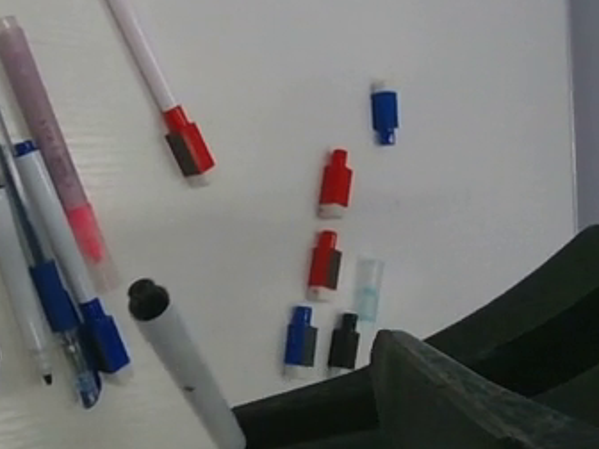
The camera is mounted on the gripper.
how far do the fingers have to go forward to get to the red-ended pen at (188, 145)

0.170 m forward.

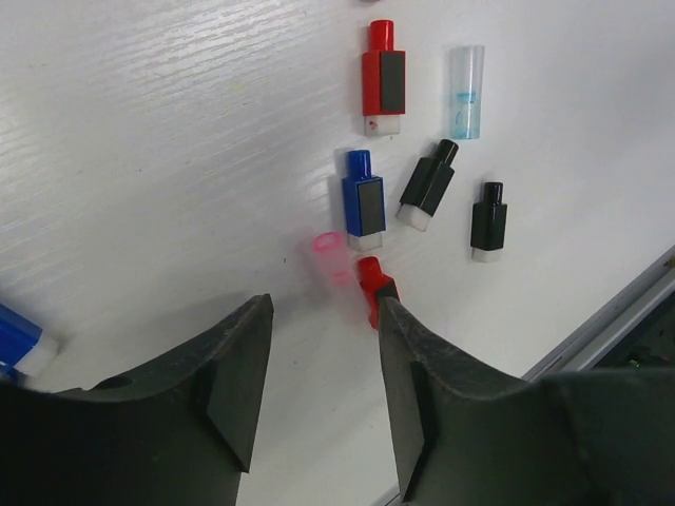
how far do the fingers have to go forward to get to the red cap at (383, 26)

0.078 m forward.

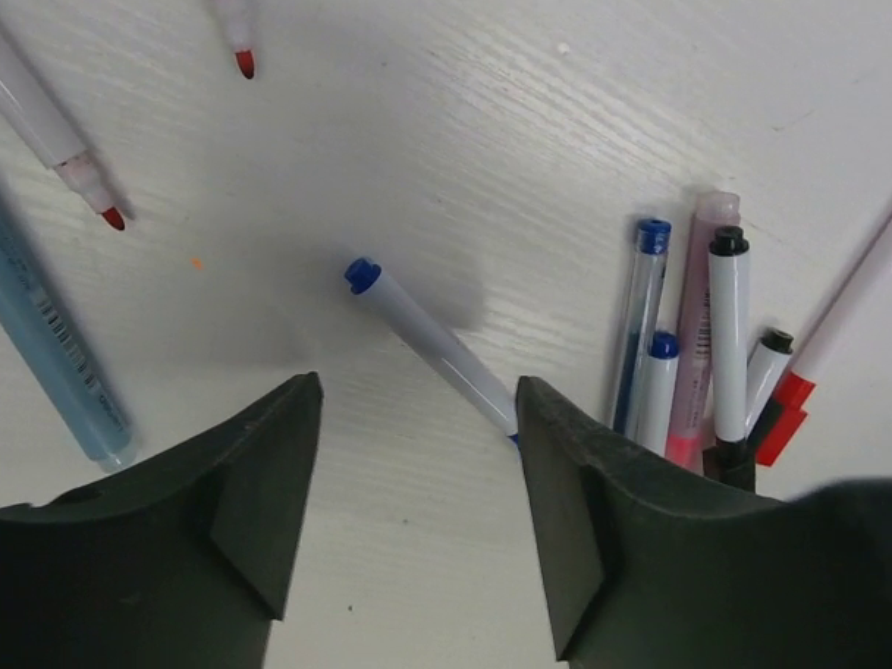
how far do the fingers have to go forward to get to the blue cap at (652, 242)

0.034 m forward.

